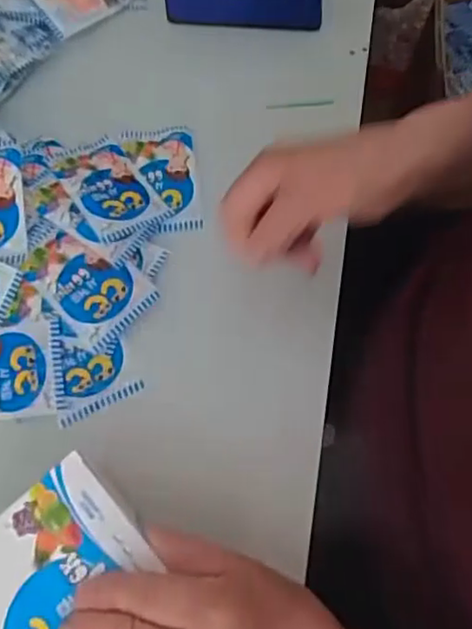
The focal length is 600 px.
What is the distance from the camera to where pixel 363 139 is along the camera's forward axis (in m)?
0.360

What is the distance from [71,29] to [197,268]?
0.268 m

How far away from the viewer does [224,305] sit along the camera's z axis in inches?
18.52

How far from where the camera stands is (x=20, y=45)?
52.5 centimetres

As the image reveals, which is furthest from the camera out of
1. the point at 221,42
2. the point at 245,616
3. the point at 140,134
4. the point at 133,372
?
the point at 221,42

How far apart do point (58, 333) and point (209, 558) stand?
0.630 ft

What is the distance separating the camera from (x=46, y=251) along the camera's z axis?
0.453m

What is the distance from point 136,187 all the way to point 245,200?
0.147 meters

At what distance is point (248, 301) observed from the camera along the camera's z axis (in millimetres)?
474

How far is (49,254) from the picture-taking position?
45.0cm

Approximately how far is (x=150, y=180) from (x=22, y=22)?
7.86 inches

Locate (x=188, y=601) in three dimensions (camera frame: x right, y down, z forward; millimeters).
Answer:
(-23, 135, 311)

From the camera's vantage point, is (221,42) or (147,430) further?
(221,42)

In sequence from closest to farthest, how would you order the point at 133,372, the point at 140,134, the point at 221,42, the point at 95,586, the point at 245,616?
the point at 245,616, the point at 95,586, the point at 133,372, the point at 140,134, the point at 221,42

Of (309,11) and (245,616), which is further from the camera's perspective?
(309,11)

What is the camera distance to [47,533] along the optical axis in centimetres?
35.3

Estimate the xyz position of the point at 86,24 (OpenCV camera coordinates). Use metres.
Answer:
(-0.142, -0.276, 0.537)

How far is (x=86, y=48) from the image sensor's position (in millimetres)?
552

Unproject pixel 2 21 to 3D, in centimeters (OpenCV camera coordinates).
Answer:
(-21.2, -26.7, 51.3)

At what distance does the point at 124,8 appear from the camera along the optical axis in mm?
556

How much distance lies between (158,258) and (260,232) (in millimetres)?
121

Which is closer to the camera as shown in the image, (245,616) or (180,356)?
(245,616)

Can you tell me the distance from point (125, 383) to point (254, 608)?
0.605ft
